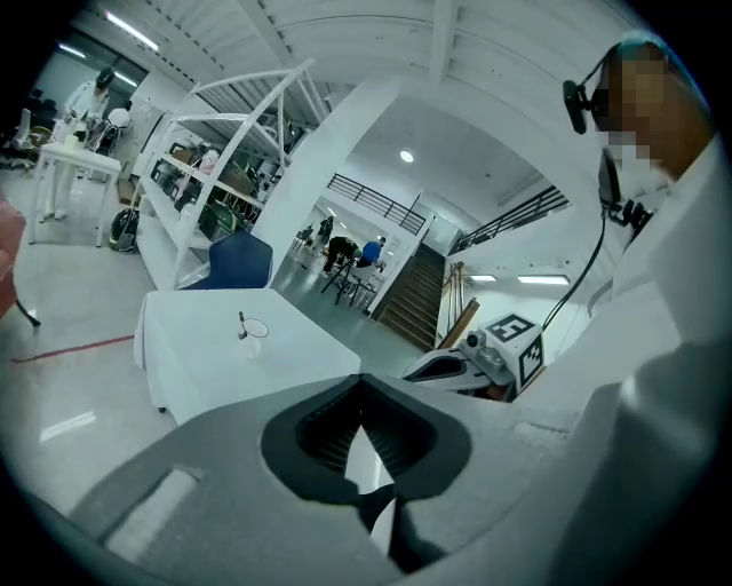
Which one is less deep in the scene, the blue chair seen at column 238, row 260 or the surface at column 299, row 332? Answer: It looks like the surface at column 299, row 332 is nearer.
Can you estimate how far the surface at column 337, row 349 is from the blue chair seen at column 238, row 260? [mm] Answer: roughly 872 millimetres
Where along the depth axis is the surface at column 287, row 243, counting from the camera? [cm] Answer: Close to 128.6 centimetres.
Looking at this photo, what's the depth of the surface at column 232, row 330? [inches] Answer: Estimated at 19.1 inches.
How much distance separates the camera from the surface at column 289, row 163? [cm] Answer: The camera is 110.6 centimetres from the surface at column 289, row 163.
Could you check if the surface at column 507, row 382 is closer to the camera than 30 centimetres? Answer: yes
